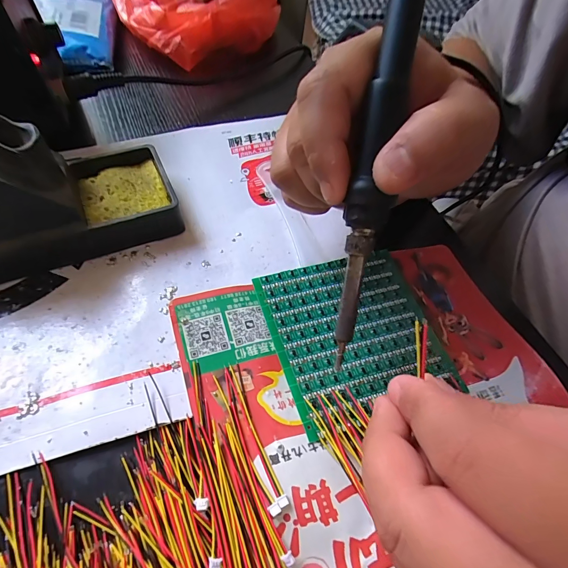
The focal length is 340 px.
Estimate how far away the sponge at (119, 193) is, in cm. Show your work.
Edges: (82, 203), (163, 181)
True span ≈ 6.0 cm
Apparent span = √((163 - 82)² + (203 - 181)²) = 84 px
Depth = focal length · true span / apparent span = 340 · 6.0 / 84 = 24.3 cm
